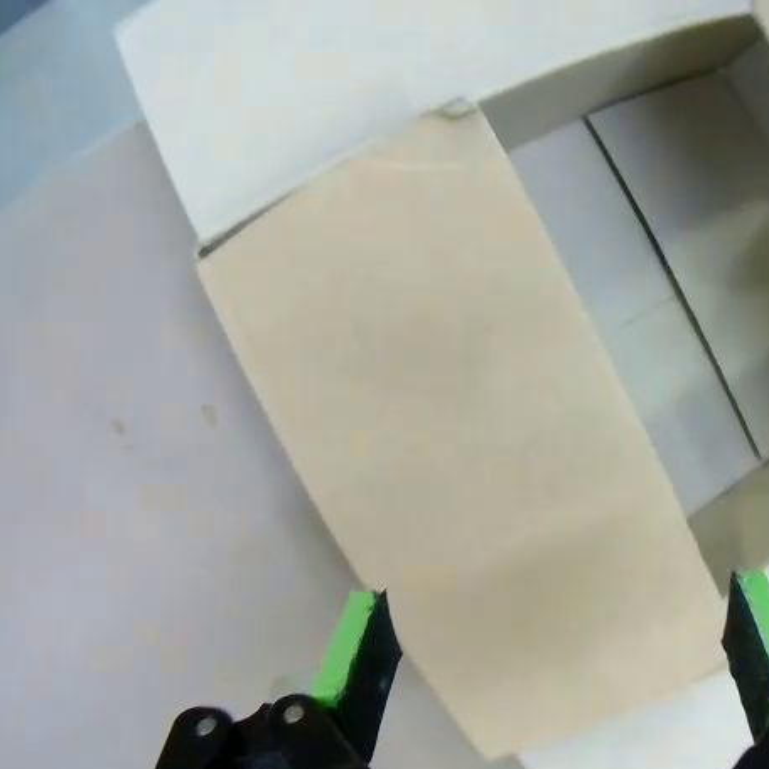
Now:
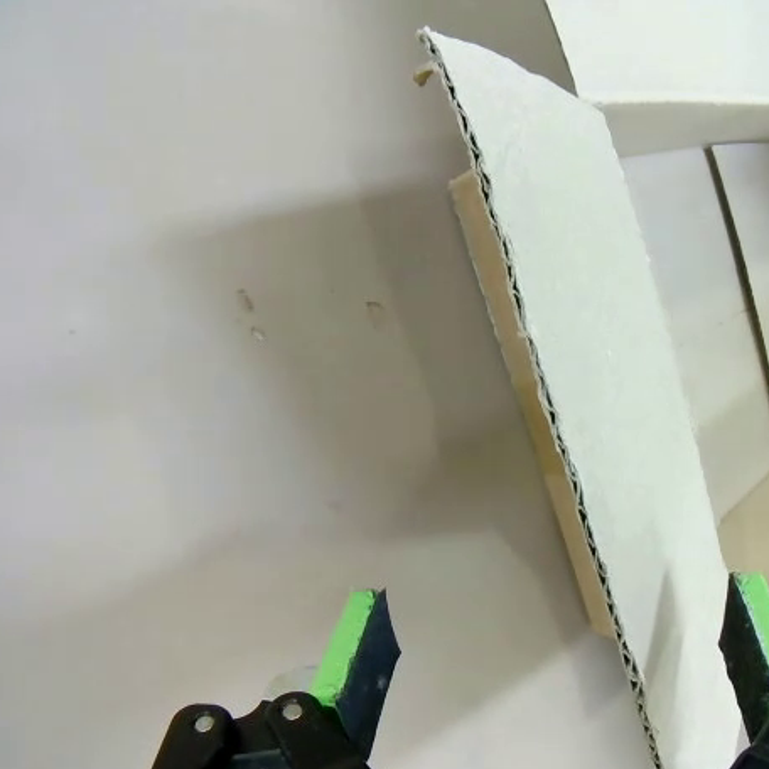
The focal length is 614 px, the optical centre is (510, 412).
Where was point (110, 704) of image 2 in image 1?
[93, 686]
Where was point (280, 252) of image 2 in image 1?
[134, 384]
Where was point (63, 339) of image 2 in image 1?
[27, 471]
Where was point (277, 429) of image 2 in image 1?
[155, 510]
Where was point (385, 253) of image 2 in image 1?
[209, 363]
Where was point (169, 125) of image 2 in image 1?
[51, 314]
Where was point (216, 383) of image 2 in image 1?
[113, 485]
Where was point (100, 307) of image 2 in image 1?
[41, 448]
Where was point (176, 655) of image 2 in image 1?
[124, 658]
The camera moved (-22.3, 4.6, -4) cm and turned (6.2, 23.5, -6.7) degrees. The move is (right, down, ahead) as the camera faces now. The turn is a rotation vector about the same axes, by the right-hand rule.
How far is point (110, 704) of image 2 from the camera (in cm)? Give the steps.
Match in image 1: (93, 686)
Lens distortion: too large to triangulate
Depth by eye ≈ 18.7 cm
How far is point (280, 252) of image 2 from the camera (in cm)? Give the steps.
Match in image 1: (134, 384)
Lens distortion: too large to triangulate
Depth by eye ≈ 23.7 cm
